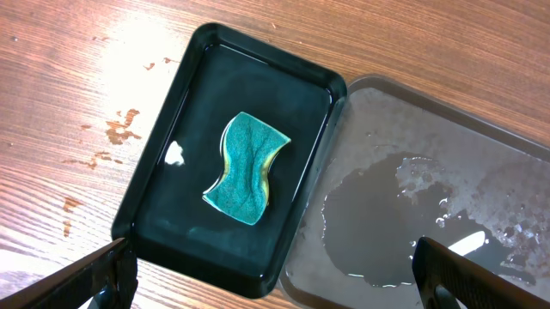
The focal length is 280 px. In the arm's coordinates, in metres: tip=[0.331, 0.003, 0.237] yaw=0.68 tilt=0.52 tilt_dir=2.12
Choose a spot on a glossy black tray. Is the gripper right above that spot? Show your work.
Glossy black tray: pixel (198, 103)
Where the gripper would land: (260, 196)
Error right in the picture ≈ -0.076 m
Error up in the picture ≈ 0.109 m
Picture right, in the arm's axes = (cos(yaw), sin(yaw)) = (cos(0.68), sin(0.68)) = (0.778, 0.629)
Picture up, in the arm's axes = (-sin(yaw), cos(yaw)) = (-0.629, 0.778)
Move = error right × picture right + error up × picture up = -0.076 × (0.778, 0.629) + 0.109 × (-0.629, 0.778) = (-0.128, 0.037) m
Goal = tip + move = (0.331, 0.003) + (-0.128, 0.037) = (0.203, 0.040) m
Length of the move = √((-0.128)² + 0.037²) = 0.133 m
Lined up (within 0.02 m)? 0.133 ≥ 0.02, so no
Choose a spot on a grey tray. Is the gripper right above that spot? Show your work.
Grey tray: pixel (481, 172)
Where the gripper would land: (260, 196)
Error right in the picture ≈ 0.290 m
Error up in the picture ≈ 0.028 m
Picture right, in the arm's axes = (cos(yaw), sin(yaw)) = (cos(0.68), sin(0.68)) = (0.778, 0.629)
Picture up, in the arm's axes = (-sin(yaw), cos(yaw)) = (-0.629, 0.778)
Move = error right × picture right + error up × picture up = 0.290 × (0.778, 0.629) + 0.028 × (-0.629, 0.778) = (0.208, 0.204) m
Goal = tip + move = (0.331, 0.003) + (0.208, 0.204) = (0.539, 0.207) m
Length of the move = √(0.208² + 0.204²) = 0.291 m
Lined up (within 0.02 m)? 0.291 ≥ 0.02, so no
